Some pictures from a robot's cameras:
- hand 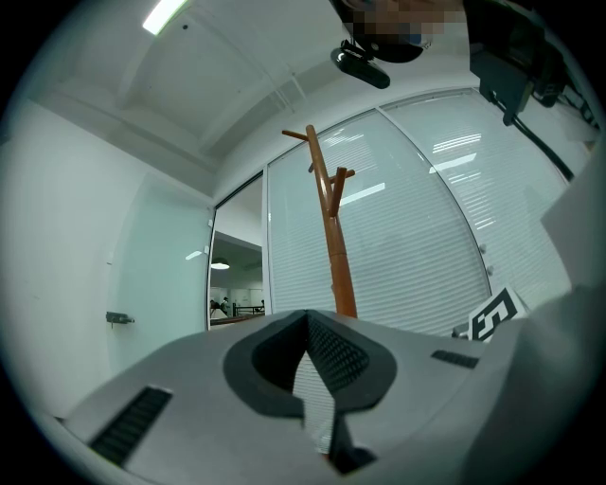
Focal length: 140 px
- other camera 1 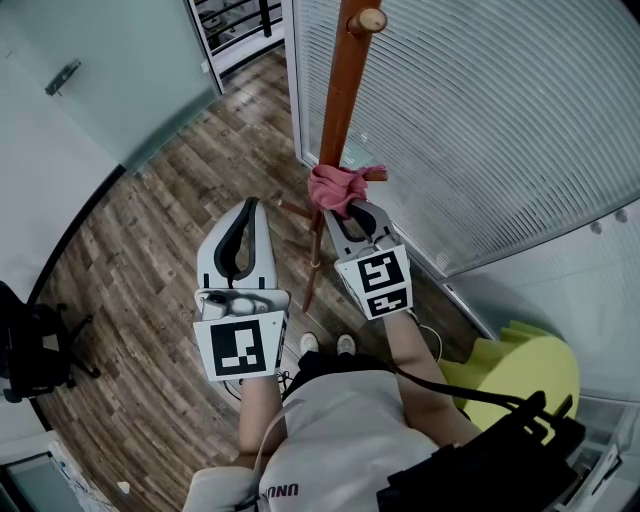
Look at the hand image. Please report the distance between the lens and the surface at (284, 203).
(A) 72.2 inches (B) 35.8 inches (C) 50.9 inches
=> B
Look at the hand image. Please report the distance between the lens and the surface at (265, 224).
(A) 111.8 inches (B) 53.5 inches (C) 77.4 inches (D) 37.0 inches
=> D
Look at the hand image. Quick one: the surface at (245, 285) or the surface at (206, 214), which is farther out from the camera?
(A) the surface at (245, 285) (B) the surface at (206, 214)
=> A
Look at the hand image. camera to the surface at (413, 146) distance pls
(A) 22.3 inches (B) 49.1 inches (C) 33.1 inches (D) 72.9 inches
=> A
